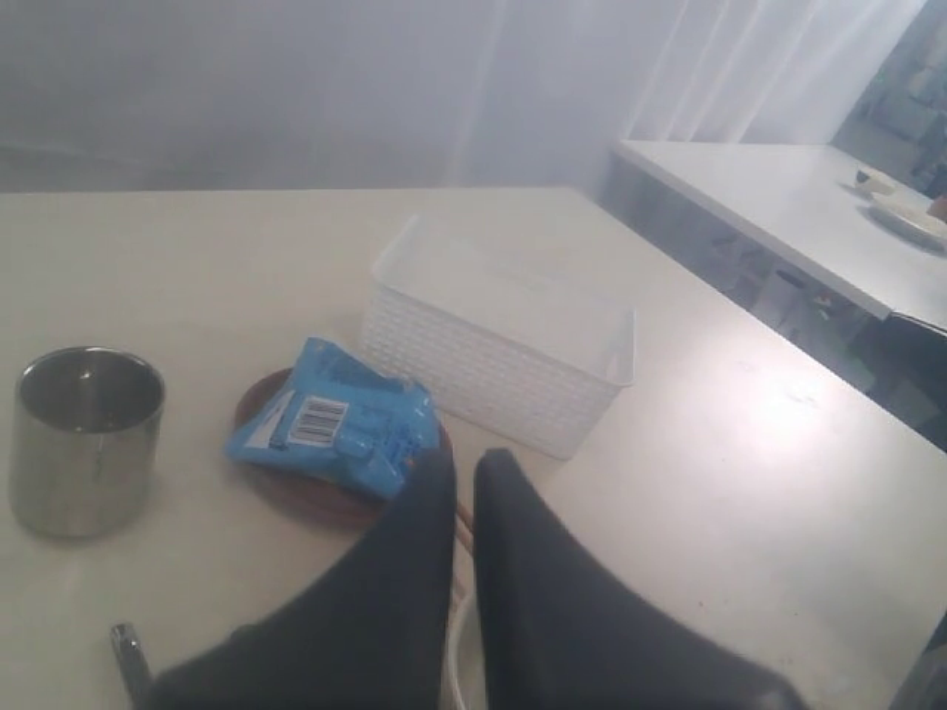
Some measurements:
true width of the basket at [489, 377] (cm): 19.5
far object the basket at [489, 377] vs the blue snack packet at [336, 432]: basket
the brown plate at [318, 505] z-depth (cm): 44.5
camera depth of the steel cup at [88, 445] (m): 0.353
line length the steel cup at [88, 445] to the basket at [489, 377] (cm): 28.3
